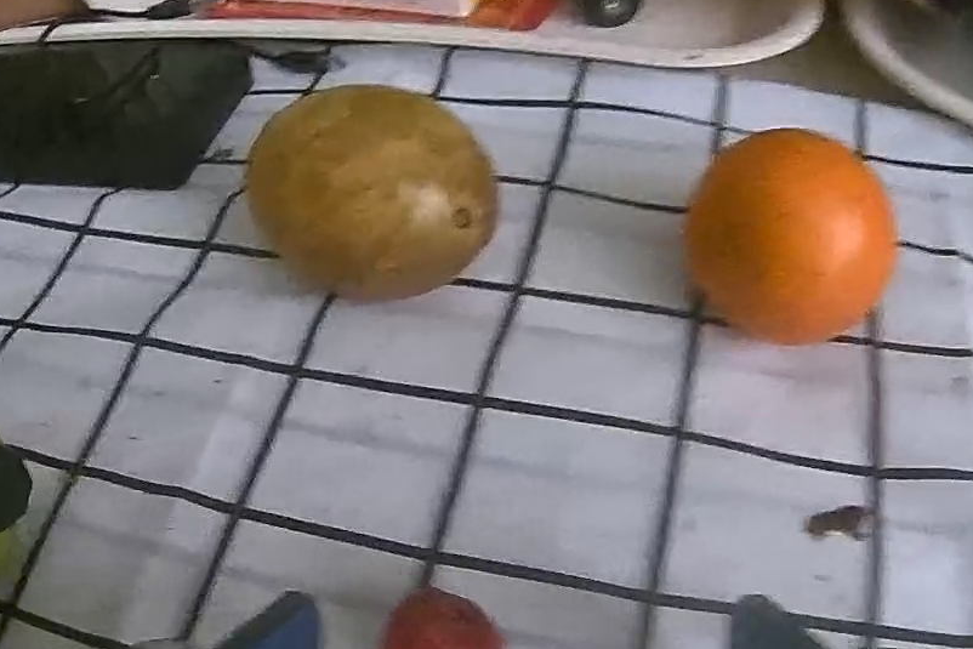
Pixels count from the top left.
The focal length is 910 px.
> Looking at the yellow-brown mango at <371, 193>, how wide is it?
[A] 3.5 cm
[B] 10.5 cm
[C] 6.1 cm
[C]
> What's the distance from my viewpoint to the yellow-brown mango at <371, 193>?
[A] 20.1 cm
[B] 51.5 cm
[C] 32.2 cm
[A]
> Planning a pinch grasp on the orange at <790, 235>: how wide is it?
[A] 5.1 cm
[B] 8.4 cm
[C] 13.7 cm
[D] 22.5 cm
[A]
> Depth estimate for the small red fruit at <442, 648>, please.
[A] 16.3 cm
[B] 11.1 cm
[A]
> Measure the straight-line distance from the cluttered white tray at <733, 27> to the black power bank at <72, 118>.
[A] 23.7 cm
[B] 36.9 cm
[A]
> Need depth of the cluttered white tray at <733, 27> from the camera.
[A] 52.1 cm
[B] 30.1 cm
[B]
